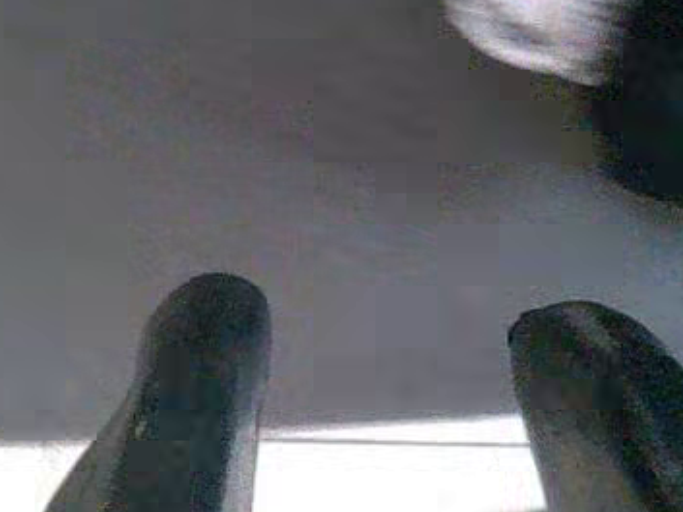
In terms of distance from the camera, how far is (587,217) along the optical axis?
32.4 centimetres

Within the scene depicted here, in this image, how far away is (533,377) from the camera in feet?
0.32

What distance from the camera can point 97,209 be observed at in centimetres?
36.2

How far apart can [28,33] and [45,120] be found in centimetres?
4.8

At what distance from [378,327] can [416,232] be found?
4.3cm

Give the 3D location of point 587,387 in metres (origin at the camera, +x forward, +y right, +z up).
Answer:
(0.080, 0.025, -0.013)

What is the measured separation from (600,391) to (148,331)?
4.7 centimetres

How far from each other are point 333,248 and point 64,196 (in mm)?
131

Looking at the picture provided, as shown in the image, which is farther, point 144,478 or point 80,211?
point 80,211

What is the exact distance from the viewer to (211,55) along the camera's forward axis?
36.5 centimetres

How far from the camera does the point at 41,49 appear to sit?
382 millimetres

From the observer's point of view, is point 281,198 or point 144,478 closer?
point 144,478

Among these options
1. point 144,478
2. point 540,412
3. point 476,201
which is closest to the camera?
point 144,478

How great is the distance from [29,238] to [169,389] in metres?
0.32

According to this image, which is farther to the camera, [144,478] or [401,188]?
[401,188]

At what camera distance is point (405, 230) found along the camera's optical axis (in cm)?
33.5

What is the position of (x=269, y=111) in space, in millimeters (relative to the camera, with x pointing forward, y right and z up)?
(355, -33, 65)

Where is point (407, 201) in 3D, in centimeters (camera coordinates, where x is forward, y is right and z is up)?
(33.7, 2.8, 2.3)

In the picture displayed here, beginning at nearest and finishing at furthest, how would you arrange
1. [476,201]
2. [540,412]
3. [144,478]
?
1. [144,478]
2. [540,412]
3. [476,201]

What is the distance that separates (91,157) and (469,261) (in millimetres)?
181

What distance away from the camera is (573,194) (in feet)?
1.07

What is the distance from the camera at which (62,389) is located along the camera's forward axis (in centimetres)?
35.2

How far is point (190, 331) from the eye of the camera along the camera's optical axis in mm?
81
